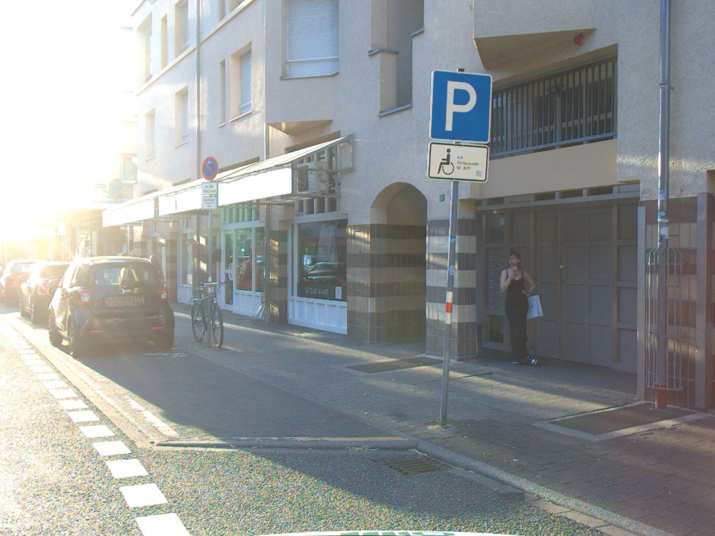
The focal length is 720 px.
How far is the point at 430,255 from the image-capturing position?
11219 millimetres

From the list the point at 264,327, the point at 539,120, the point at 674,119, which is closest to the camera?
the point at 674,119

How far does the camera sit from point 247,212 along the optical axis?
1853 centimetres

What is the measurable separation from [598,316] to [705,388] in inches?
121

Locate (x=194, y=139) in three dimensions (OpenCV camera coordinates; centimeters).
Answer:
(-489, -368, 2155)

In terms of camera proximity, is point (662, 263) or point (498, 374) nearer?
point (662, 263)

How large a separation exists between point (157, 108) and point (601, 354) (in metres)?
19.4

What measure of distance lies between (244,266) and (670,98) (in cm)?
1336

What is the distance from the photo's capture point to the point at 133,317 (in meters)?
11.9

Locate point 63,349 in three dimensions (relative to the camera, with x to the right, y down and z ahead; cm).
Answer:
(-518, 138, 1275)

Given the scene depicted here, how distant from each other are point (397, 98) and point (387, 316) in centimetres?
374

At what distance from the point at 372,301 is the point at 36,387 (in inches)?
225

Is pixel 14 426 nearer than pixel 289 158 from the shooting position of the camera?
Yes

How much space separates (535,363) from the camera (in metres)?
10.1

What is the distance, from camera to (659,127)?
7.66 m

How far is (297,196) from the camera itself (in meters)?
13.2

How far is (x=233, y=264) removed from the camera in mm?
19376

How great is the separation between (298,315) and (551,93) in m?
7.51

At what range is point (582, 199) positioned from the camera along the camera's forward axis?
10361mm

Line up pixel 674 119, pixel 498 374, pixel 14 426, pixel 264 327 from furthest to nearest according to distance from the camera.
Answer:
pixel 264 327 > pixel 498 374 > pixel 674 119 > pixel 14 426

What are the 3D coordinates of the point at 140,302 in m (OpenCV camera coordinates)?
(-3.60, 0.55, 11.98)

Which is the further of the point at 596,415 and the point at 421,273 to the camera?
the point at 421,273

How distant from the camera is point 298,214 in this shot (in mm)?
15986
